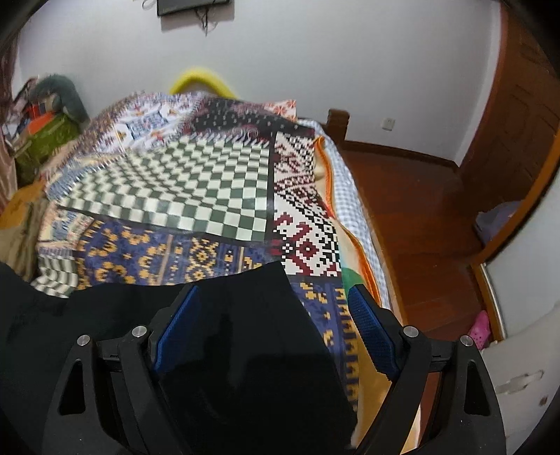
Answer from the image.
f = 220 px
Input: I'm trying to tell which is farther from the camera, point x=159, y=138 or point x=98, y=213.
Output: Point x=159, y=138
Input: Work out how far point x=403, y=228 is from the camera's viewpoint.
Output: 101.1 centimetres
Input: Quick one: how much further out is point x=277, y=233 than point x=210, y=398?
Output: 12.3 centimetres
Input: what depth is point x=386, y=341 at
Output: 7.1 centimetres
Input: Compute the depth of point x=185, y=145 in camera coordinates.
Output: 35.4 centimetres
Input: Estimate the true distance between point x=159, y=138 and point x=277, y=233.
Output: 34.9 centimetres
